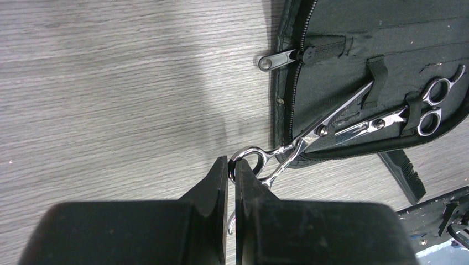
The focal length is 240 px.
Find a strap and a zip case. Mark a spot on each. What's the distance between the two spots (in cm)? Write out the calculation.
Strap: at (375, 63), depth ≈ 18.2 cm
Zip case: at (391, 42), depth ≈ 18.0 cm
Difference in the image plane ≈ 1.9 cm
Depth difference = 18.2 - 18.0 = 0.2 cm
Straight-line distance = √(difference in the image plane² + depth difference²) = √(1.9² + 0.2²) = 1.9 cm
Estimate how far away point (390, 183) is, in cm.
27.4
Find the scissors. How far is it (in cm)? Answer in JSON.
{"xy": [380, 121], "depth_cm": 20.5}
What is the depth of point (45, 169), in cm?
14.5
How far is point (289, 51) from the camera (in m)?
0.15
